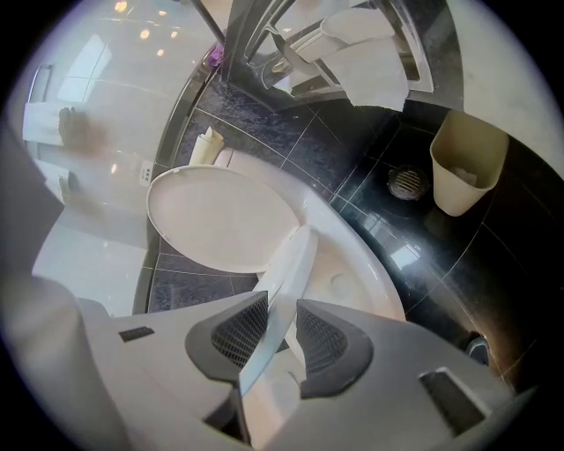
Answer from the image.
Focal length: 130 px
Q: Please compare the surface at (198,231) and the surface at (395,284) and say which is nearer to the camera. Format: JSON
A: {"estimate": "surface at (198,231)"}
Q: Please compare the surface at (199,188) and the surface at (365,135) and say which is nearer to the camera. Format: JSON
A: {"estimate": "surface at (199,188)"}
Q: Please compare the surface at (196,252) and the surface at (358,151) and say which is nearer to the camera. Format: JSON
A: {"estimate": "surface at (196,252)"}
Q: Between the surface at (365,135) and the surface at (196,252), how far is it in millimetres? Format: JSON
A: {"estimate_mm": 984}
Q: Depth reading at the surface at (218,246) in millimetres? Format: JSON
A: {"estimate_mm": 410}
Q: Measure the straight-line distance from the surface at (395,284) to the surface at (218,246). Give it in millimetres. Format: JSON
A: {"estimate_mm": 735}
